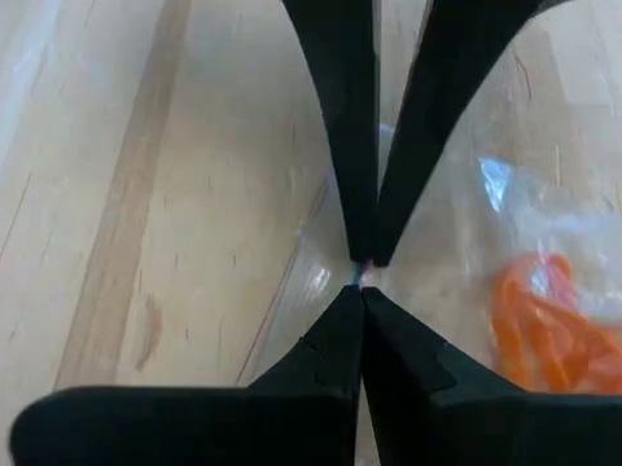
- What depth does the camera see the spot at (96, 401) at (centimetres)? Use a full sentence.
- In camera coordinates, the spot at (96, 401) has a depth of 3.4 centimeters.
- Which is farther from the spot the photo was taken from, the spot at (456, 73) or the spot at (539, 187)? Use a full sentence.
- Between the spot at (456, 73) and the spot at (539, 187), the greater distance from the camera belongs to the spot at (539, 187).
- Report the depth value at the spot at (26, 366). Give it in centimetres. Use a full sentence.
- The camera is separated from the spot at (26, 366) by 9.6 centimeters.
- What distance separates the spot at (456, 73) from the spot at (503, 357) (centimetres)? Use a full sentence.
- The actual distance between the spot at (456, 73) and the spot at (503, 357) is close to 7.0 centimeters.
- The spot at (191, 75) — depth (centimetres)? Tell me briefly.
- The depth at the spot at (191, 75) is 12.9 centimeters.
